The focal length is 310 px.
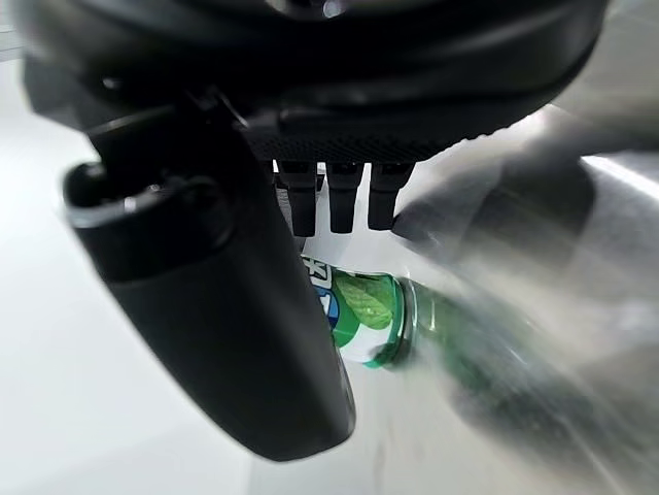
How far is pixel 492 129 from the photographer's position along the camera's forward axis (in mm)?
62

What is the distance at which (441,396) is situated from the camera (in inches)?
4.58

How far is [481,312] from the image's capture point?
0.347ft

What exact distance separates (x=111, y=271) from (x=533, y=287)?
0.332ft

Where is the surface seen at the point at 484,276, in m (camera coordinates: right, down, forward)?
(0.054, 0.006, 0.107)

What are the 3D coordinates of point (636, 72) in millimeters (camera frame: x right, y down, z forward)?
(74, -45, 73)

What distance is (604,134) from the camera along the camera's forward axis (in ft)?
0.256

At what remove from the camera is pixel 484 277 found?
10.7 cm

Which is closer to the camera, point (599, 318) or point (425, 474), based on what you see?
point (599, 318)

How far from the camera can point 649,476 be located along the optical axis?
5.8cm

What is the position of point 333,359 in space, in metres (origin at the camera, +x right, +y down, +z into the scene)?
(0.001, 0.023, 0.072)

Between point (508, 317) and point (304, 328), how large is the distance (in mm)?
69

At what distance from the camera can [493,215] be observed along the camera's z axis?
0.108 m

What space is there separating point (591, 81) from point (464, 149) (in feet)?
0.163

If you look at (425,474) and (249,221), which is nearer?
(249,221)

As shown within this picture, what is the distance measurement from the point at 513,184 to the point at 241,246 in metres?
0.094

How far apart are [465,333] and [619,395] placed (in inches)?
1.84

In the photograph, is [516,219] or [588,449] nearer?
[588,449]

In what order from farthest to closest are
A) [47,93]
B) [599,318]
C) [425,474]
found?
[425,474], [599,318], [47,93]

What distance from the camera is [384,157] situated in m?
0.070

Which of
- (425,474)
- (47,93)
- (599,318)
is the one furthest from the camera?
(425,474)

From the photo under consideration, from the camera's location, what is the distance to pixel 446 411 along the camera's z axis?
0.112m

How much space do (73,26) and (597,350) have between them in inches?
4.60
